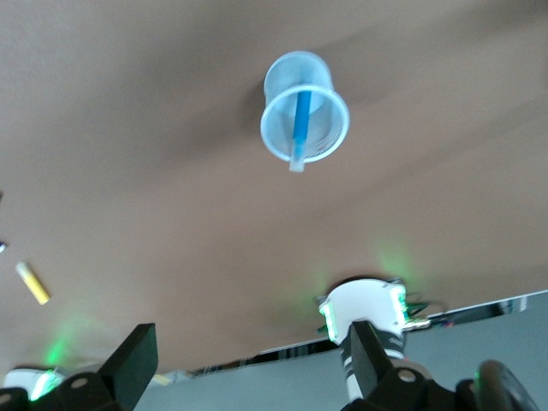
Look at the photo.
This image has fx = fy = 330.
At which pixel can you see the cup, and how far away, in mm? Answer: (295, 73), 354 mm
